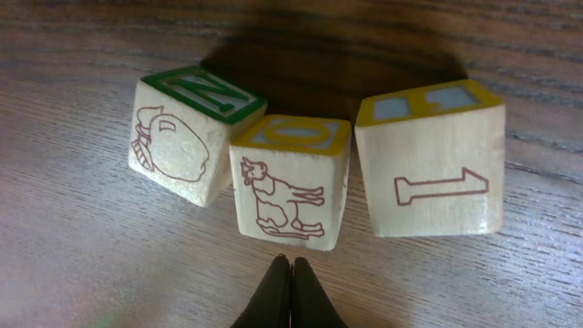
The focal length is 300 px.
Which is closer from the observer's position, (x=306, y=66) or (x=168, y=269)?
(x=306, y=66)

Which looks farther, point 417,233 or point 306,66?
point 306,66

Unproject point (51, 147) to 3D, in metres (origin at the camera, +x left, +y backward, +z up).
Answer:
(0.119, -0.147, 0.008)

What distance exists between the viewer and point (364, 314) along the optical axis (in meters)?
0.133

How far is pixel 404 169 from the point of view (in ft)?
0.221

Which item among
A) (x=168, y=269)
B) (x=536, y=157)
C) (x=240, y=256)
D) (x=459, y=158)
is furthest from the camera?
(x=168, y=269)

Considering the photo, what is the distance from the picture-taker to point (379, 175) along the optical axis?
0.070 meters

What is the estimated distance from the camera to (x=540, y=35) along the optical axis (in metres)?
0.074

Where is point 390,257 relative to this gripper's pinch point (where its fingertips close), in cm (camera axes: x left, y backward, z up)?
(-4.0, -2.1, -0.2)

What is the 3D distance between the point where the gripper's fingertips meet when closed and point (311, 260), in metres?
0.035

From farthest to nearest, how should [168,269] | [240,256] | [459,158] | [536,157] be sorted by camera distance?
[168,269]
[240,256]
[536,157]
[459,158]

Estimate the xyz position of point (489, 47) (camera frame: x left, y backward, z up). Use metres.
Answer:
(-0.053, -0.078, 0.031)

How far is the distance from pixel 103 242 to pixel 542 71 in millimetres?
209

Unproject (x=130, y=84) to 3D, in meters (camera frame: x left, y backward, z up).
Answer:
(0.063, -0.116, 0.031)

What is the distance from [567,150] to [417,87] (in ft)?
0.147

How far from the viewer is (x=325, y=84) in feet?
0.310

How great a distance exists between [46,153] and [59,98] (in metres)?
0.038

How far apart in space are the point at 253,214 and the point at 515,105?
0.080m

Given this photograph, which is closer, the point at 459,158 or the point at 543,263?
the point at 459,158

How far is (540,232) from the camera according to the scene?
0.094 metres

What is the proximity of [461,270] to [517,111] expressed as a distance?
60mm

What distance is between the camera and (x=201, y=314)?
172mm

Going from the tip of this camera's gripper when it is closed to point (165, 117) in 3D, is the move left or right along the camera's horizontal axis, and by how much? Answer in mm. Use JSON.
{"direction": "left", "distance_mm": 34}

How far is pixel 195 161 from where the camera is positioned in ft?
0.277

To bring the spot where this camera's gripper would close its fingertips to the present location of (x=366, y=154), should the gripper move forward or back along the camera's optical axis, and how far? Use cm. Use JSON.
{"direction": "back", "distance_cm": 2.6}

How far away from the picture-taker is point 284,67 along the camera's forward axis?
0.315 feet

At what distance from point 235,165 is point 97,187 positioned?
10.9 centimetres
